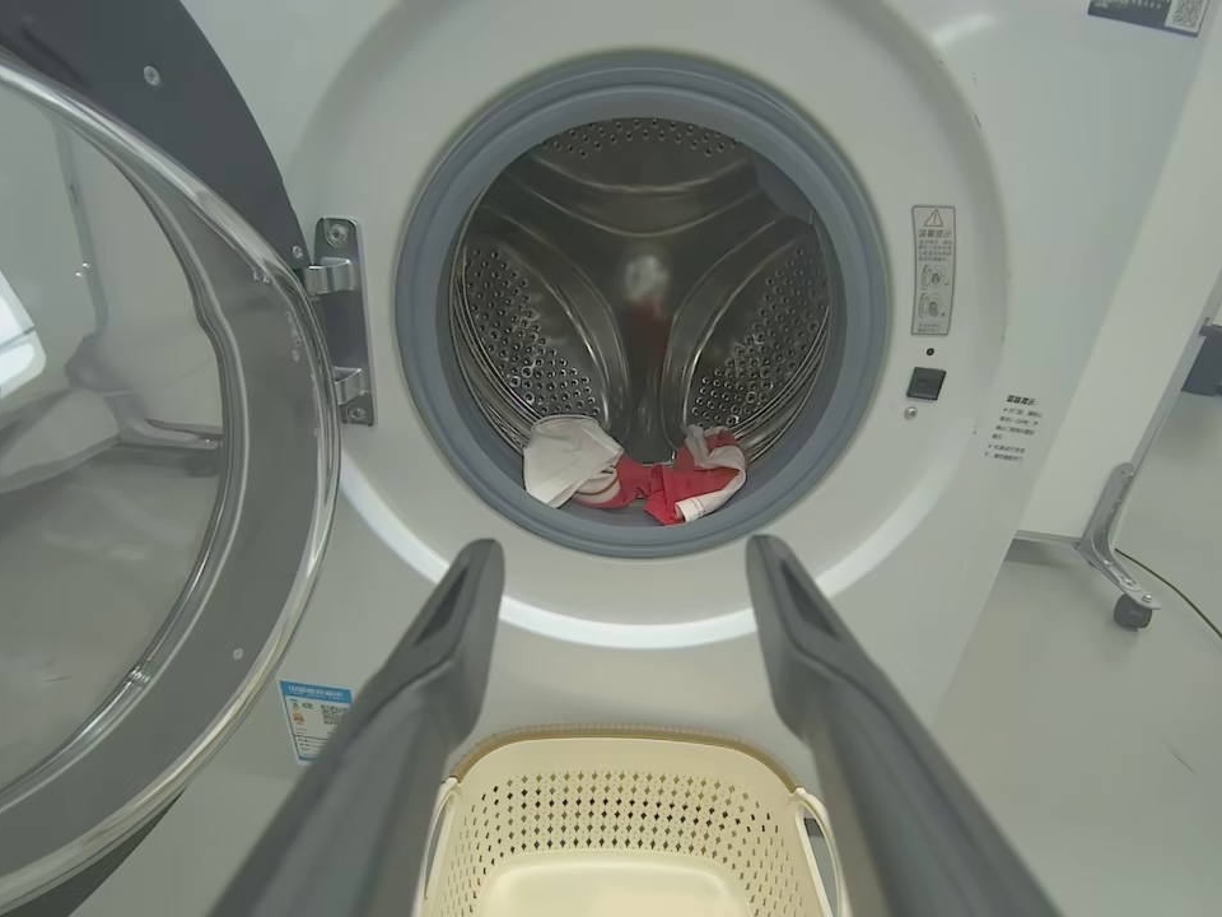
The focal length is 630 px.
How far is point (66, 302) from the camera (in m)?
0.198
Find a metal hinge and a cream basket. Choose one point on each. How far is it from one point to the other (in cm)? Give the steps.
Metal hinge: at (332, 278), depth ≈ 33.7 cm
Cream basket: at (592, 825), depth ≈ 47.9 cm
Gap in the image plane ≈ 40.6 cm
Depth gap = 47.9 − 33.7 = 14.2 cm
Straight-line distance = √(gap in the image plane² + depth gap²) = √(40.6² + 14.2²) = 43.0 cm
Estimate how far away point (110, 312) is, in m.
0.211
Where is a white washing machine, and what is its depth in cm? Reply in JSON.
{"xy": [870, 297], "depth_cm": 33.3}
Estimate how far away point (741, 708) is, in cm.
45.5
